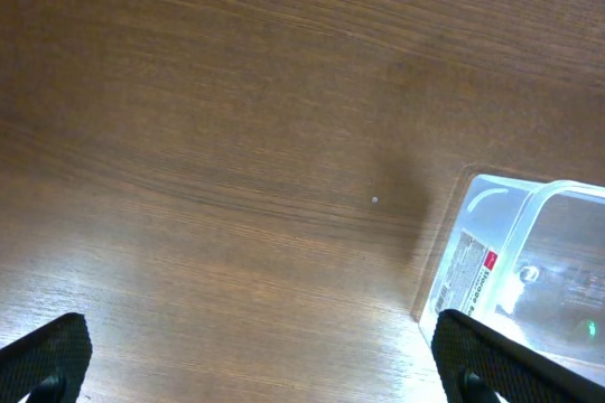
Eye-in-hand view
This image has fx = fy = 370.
Question: Would you say the container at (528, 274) is left or right of the gripper?
[A] left
[B] right
Answer: [B] right

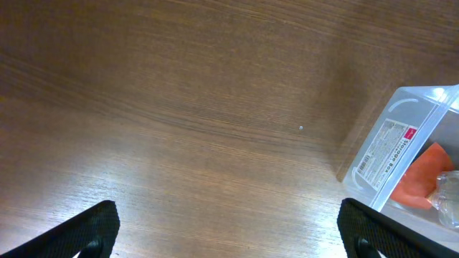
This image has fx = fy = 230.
Question: Would you say the container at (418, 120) is left or right of the gripper?
[A] right
[B] left
Answer: [A] right

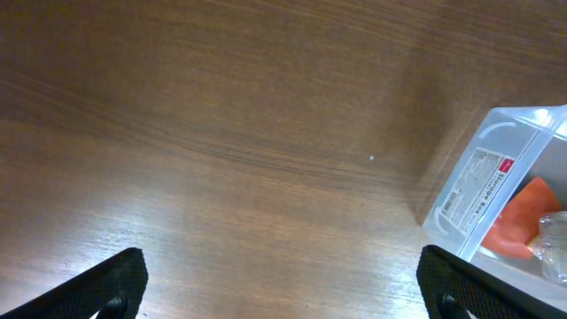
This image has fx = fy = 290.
Question: Would you say the container at (515, 151) is left or right of the gripper?
[A] left
[B] right
Answer: [B] right

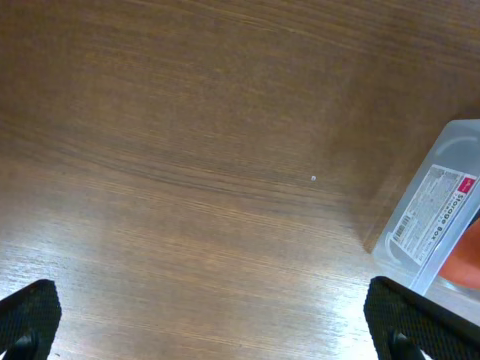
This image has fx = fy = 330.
Question: Would you say the container at (477, 166) is left or right of the gripper?
[A] right
[B] left
Answer: [A] right

